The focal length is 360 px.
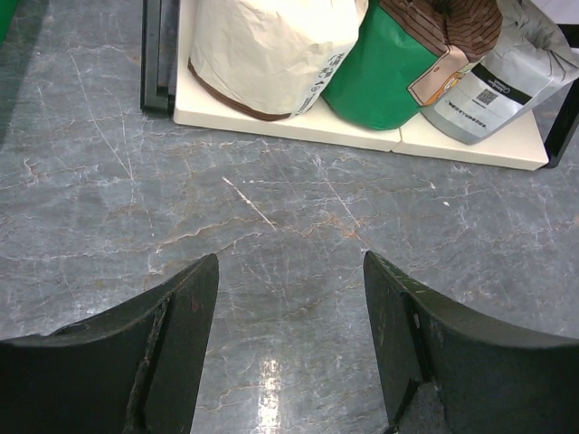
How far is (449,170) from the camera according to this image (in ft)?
1.397

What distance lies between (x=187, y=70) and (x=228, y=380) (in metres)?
0.261

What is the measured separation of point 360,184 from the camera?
1.223ft

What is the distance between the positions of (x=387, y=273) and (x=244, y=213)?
0.714 ft

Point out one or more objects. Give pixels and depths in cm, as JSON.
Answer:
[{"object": "bottom board", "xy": [298, 122], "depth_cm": 33.6}, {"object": "cream roll", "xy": [262, 50], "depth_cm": 24.0}]

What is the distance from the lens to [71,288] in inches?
10.07

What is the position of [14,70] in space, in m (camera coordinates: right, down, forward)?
(-0.229, -0.122, 0.287)

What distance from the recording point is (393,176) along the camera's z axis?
392 millimetres

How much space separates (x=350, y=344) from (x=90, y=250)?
0.229 meters

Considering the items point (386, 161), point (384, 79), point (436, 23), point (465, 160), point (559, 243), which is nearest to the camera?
point (436, 23)

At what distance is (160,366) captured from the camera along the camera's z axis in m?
0.087

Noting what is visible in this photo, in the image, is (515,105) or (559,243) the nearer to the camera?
(515,105)

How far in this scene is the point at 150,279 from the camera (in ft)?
0.905

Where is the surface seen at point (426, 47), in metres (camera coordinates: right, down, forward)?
(0.099, -0.128, 0.263)

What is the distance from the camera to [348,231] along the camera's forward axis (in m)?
0.351

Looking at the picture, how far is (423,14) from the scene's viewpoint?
0.258 metres

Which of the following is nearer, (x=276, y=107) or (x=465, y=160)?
(x=276, y=107)

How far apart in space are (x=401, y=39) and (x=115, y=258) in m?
0.274
